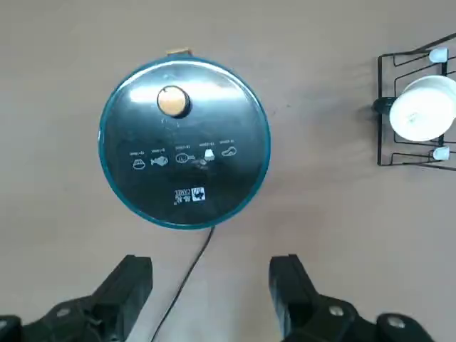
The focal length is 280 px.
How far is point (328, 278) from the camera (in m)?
0.64
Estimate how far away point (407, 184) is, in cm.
60.0
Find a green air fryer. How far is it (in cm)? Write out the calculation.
Position in the image: (183, 142)
Opposite edges: (122, 81), (246, 204)
Size in the image = √((246 - 122)² + (204 - 81)²) = 175 px
Real size ≈ 20.9 cm
Distance = focal length × real size / size in the image = 280 × 20.9 / 175 = 33.4 cm
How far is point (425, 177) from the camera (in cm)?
59.6
